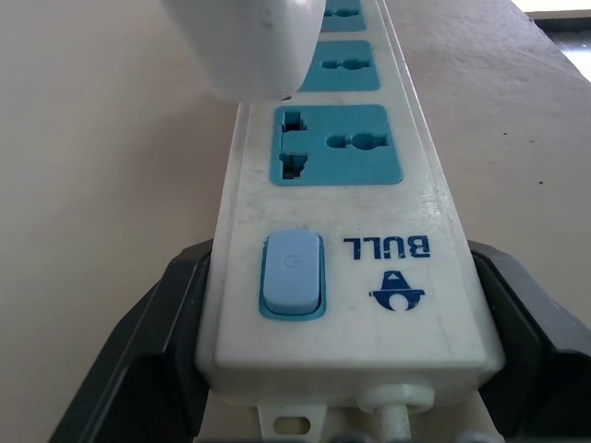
Can you tell how far the charger is from the camera, in cm? Roughly is fine. Just the number.
7
distance camera the light blue switch
I need it in cm. Roughly is fine. Just the number.
7
From end to end, how long is the light blue switch, in cm? Roughly is fine. Just the number.
2
Not the length, the width: how wide is the light blue switch, in cm? Roughly is fine. Just the number.
1
